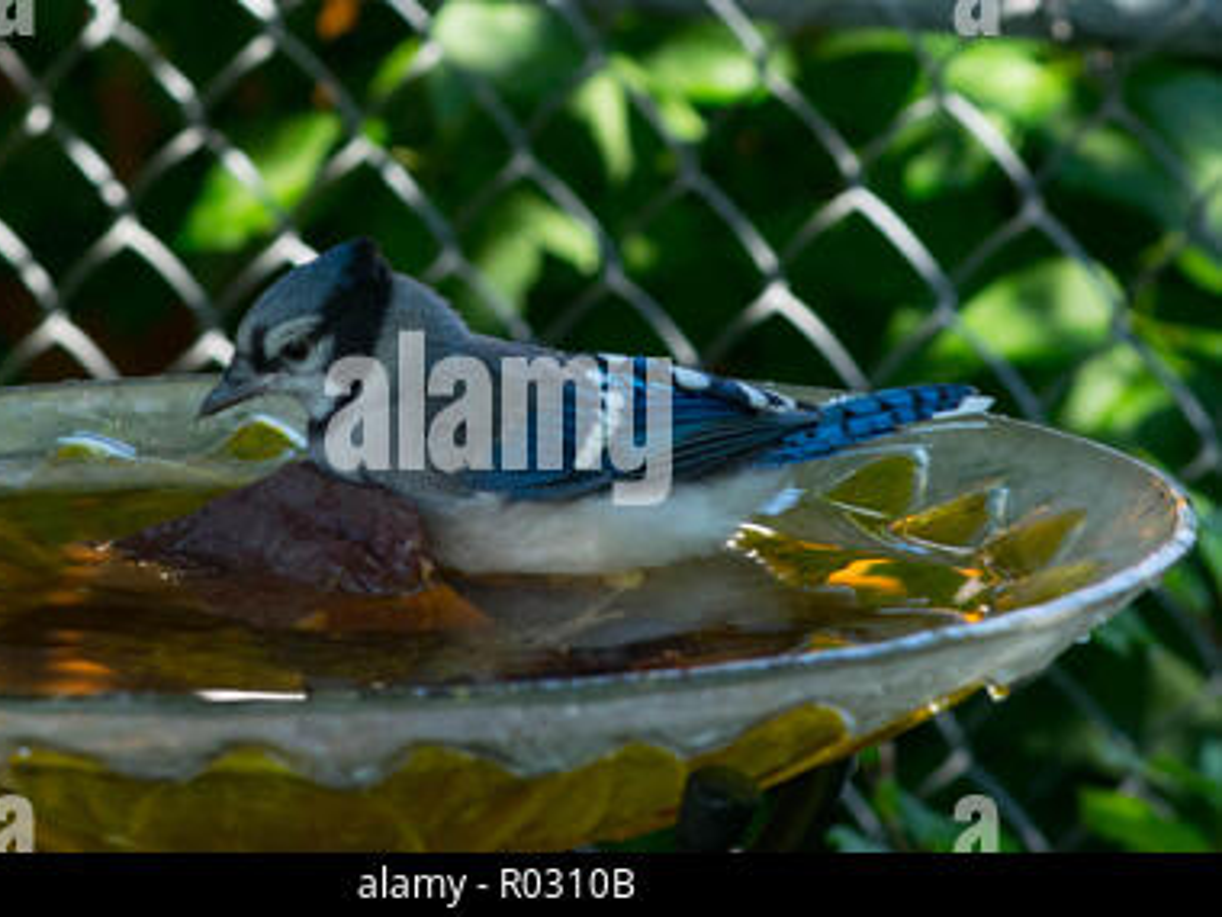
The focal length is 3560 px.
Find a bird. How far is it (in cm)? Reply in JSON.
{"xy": [561, 490], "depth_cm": 104.9}
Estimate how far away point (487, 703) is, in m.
0.816
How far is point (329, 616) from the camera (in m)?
0.968
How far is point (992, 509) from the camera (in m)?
1.024
